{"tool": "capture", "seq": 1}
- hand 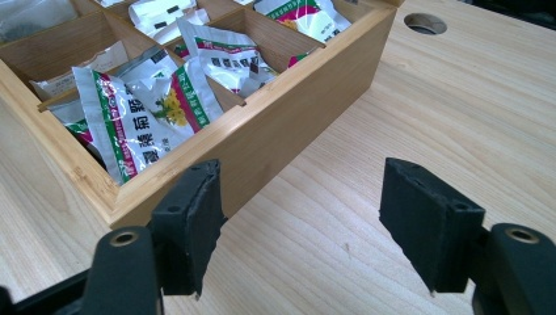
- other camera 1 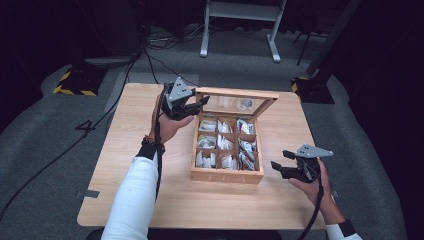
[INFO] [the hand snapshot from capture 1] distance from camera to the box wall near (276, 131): 0.168 m
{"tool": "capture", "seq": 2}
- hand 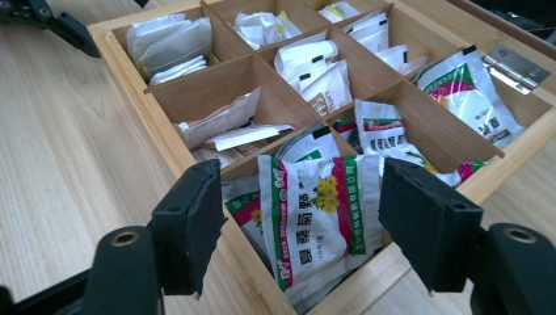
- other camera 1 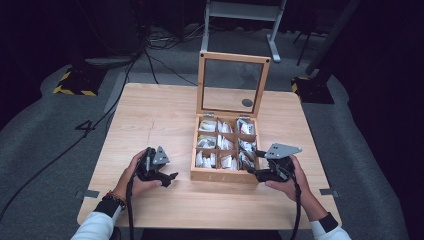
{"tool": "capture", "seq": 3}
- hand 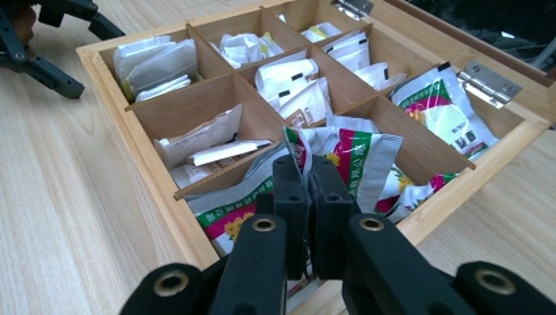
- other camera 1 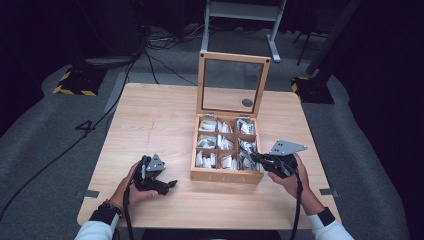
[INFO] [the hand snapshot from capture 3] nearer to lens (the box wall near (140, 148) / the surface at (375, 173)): the surface at (375, 173)
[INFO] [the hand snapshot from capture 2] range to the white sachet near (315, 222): 0.132 m
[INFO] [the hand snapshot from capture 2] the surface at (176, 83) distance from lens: 0.165 m
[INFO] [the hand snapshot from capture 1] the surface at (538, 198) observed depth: 0.199 m
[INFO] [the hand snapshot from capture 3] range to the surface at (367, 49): 0.248 m
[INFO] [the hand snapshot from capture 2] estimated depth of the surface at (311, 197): 0.143 m
